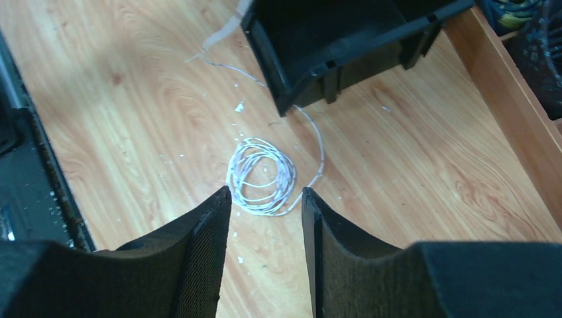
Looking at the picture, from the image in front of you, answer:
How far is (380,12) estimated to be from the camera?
32.1 cm

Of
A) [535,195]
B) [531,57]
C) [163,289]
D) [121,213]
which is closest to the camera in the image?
[163,289]

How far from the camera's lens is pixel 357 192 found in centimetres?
28.8

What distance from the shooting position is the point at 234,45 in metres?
0.346

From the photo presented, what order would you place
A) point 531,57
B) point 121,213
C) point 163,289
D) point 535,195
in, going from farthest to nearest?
point 121,213
point 535,195
point 531,57
point 163,289

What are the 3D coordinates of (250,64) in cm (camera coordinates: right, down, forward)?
(-3.3, -11.0, 33.7)

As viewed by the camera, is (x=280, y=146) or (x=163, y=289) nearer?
(x=163, y=289)

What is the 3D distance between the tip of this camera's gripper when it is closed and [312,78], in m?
0.129

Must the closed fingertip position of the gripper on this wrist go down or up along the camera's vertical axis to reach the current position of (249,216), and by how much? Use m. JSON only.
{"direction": "down", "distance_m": 0.043}

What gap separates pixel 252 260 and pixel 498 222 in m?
0.236

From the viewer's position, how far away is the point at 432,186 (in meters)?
0.278

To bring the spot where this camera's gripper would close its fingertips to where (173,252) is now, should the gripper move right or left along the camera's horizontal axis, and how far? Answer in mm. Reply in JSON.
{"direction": "left", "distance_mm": 20}

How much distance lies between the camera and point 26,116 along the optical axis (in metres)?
0.376

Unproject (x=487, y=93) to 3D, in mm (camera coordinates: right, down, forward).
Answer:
(206, -63, 278)

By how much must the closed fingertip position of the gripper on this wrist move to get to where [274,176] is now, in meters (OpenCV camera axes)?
(0.001, 0.001, 0.156)

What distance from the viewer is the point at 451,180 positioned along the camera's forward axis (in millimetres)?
276

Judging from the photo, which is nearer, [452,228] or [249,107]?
[452,228]

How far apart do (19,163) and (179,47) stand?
253mm

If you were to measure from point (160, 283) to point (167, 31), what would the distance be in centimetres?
37.9

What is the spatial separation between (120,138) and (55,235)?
0.448ft

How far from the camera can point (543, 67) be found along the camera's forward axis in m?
0.218

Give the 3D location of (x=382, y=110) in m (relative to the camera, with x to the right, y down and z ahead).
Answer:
(0.109, -0.049, 0.301)

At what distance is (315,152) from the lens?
0.304 meters

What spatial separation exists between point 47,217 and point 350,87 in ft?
1.276

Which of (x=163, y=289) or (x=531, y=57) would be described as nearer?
(x=163, y=289)

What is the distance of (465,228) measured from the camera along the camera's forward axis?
0.870 ft

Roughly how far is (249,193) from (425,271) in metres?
0.276
